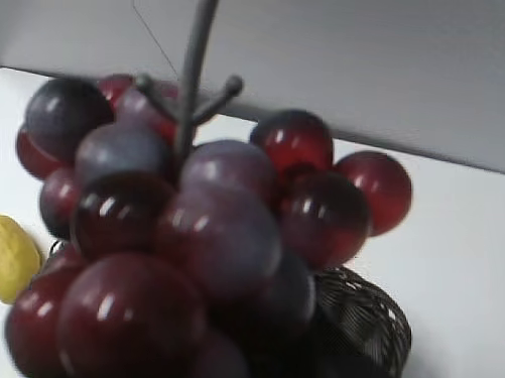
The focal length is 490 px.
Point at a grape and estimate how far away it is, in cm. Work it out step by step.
Location: (374, 171)
Edges: (360, 152), (399, 222)
Apparent span = √((399 − 360)² + (222 − 152)²) = 80 px
True span ≈ 1.7 cm
Depth = focal length × true span / apparent span = 490 × 1.7 / 80 = 10.4 cm
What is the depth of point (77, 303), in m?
0.070
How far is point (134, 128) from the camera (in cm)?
9.8
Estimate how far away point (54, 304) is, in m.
0.078
